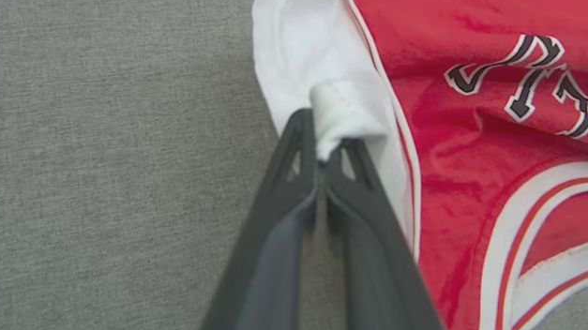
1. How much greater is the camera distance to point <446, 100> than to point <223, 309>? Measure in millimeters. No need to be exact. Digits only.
162
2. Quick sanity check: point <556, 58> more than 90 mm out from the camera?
Yes
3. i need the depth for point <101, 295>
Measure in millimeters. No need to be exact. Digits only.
185
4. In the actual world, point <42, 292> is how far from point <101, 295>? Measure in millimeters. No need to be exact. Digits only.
21
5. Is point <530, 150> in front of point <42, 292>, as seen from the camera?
No
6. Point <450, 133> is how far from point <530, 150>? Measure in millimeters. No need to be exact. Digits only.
47
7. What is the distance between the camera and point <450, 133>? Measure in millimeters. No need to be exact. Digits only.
230
